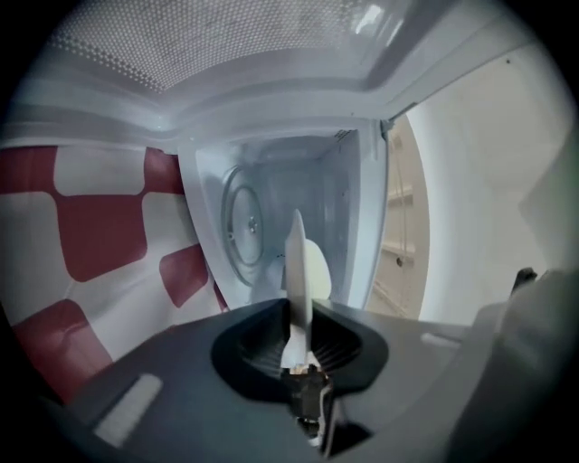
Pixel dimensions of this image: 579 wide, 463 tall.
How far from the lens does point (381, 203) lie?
0.137 metres

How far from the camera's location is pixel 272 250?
0.429m

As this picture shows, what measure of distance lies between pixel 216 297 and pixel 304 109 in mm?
284

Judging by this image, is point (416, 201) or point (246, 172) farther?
point (416, 201)

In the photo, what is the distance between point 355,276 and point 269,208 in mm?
306

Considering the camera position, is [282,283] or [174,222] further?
[282,283]

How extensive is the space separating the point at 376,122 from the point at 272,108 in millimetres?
97

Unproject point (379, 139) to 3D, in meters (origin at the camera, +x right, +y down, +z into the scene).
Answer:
(0.092, -0.095, 0.112)

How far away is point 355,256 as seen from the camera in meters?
0.166

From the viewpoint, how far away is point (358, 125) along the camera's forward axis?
10.5 cm

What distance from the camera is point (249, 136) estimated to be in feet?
0.397

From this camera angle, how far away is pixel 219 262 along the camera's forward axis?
0.590 feet

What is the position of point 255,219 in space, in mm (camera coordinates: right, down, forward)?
(-84, -26, 309)

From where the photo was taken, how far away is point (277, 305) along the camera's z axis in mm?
87

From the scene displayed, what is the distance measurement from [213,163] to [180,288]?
167 mm

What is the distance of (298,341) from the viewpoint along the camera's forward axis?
0.296ft

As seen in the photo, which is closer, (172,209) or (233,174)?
(172,209)

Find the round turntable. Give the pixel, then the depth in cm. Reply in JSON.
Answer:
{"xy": [242, 218], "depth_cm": 24.1}
